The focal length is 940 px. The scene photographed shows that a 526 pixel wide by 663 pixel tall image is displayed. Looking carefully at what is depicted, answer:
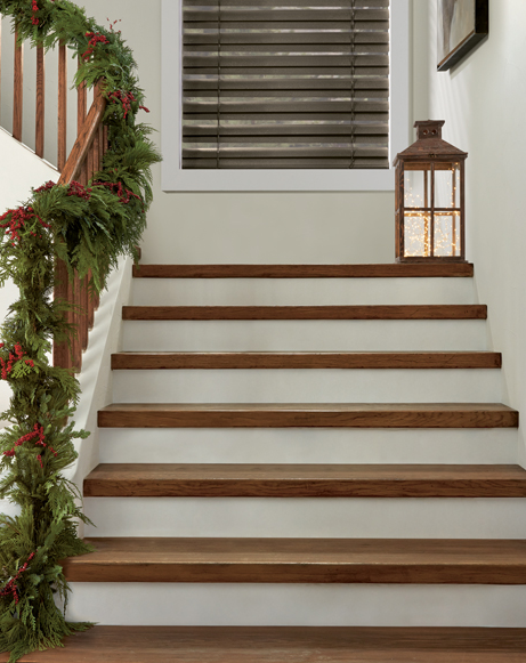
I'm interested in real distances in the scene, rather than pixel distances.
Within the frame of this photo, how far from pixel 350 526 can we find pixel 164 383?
0.94m

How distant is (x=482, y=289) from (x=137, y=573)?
78.9 inches

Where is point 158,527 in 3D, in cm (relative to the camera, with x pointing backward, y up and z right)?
(-312, -64, -35)

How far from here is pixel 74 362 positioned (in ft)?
10.7

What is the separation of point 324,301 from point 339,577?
160 centimetres

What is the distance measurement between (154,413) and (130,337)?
1.94 ft

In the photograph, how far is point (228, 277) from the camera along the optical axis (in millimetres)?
4265

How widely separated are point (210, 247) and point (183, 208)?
29cm

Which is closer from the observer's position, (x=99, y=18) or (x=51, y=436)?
(x=51, y=436)

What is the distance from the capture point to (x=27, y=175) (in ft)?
14.8

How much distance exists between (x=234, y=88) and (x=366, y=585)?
354 centimetres

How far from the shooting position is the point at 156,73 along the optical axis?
5551mm

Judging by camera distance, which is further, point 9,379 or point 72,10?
point 72,10

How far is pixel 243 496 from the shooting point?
10.3 feet

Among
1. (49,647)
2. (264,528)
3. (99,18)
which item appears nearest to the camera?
(49,647)

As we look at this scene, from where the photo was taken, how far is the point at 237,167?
221 inches

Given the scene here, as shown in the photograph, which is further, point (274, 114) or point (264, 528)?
point (274, 114)

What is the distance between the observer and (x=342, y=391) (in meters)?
3.74

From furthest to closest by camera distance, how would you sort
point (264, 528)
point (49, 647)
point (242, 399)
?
point (242, 399)
point (264, 528)
point (49, 647)

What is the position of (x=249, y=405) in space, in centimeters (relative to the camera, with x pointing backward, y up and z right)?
(-363, -28, -6)

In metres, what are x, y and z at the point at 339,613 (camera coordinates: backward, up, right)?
(-2.91, -0.84, 0.22)

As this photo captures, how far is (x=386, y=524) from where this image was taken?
316cm

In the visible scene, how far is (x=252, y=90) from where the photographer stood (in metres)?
5.61
